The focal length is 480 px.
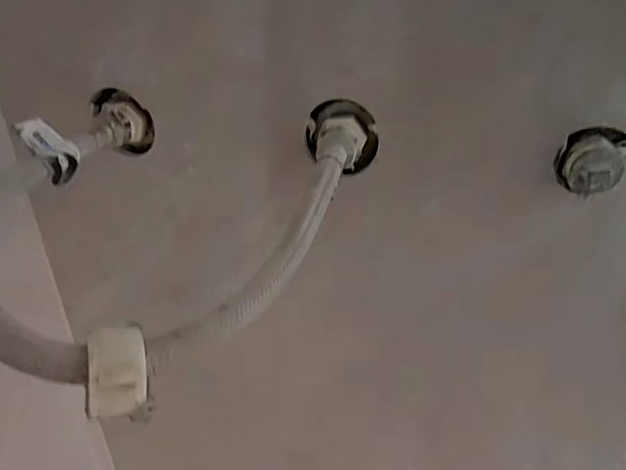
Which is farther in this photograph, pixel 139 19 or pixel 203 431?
pixel 203 431

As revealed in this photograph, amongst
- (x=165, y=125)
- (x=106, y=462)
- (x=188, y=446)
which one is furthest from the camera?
(x=188, y=446)

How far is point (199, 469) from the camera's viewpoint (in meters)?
0.765

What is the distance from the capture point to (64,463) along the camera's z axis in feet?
2.088

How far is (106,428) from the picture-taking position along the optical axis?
0.697m

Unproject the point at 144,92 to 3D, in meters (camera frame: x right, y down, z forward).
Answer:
(-0.109, -0.091, 0.301)

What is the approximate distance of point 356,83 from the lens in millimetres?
275

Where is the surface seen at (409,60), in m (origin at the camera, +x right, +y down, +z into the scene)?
(0.052, -0.095, 0.262)

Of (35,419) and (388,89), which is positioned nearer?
(388,89)

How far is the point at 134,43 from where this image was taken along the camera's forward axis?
0.289 metres

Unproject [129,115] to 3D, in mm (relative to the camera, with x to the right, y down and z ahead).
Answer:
(-121, -79, 309)

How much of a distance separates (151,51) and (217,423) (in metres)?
0.654

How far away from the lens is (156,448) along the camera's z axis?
744 millimetres

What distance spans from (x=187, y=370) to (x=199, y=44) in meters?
0.612

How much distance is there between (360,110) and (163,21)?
0.130m

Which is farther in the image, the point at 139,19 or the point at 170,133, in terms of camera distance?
the point at 170,133

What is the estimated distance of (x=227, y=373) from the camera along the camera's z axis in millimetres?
797

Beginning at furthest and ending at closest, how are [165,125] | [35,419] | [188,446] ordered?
[188,446] > [35,419] > [165,125]

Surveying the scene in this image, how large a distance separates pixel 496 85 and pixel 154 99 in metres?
0.205

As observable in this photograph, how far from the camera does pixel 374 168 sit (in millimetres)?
295

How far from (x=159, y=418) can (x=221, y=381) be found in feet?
0.370

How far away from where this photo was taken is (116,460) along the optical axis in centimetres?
70.7

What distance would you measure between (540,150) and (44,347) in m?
0.259
